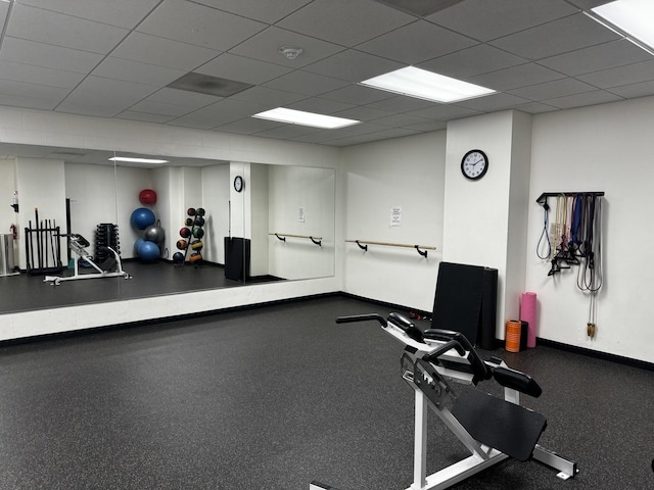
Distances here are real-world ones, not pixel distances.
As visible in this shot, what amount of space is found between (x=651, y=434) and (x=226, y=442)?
9.15 ft

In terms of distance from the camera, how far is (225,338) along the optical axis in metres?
4.89

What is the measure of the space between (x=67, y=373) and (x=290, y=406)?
6.95 ft

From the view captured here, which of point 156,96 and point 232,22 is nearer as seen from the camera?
point 232,22

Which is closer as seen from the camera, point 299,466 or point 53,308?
point 299,466

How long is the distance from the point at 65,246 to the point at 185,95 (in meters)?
2.79

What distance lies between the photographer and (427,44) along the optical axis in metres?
2.75

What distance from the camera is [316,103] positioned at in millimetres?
4277

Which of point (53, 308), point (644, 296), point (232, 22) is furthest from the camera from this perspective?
point (53, 308)

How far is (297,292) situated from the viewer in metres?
6.80

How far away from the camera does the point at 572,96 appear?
12.9 feet

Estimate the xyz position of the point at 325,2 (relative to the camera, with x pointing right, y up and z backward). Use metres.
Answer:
(-0.01, 1.23, -2.18)

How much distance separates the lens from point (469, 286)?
4711 mm

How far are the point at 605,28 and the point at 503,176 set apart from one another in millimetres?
2170

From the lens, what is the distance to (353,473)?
238 cm

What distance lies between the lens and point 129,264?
5.77 metres

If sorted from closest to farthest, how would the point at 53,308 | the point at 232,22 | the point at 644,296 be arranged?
the point at 232,22, the point at 644,296, the point at 53,308

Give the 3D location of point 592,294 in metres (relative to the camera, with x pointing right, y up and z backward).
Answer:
(2.66, -0.50, -4.30)

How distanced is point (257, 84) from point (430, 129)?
8.92 ft

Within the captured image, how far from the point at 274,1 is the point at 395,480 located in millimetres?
2589

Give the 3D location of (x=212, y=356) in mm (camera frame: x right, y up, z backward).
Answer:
(-1145, -1114, -4270)

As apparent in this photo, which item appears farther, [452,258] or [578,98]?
[452,258]

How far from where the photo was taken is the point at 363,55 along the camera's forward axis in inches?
116
